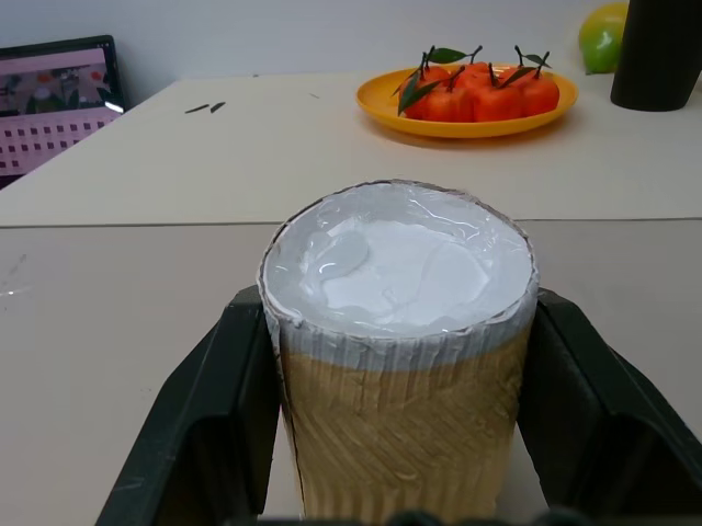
what depth is the spot at pixel <640, 86> at
A: 80.5 cm
B: 36.9 cm
C: 383.3 cm
D: 175.6 cm
Answer:
B
From the camera, how far is the spot at pixel <58, 100>?
A: 61.3 cm
B: 39.1 cm
Answer:
A
What is the Euclidean distance between the spot at pixel <51, 228> and the spot at pixel <38, 256>?
A: 1.1 cm
B: 3.9 cm
C: 2.1 cm
Answer:
B
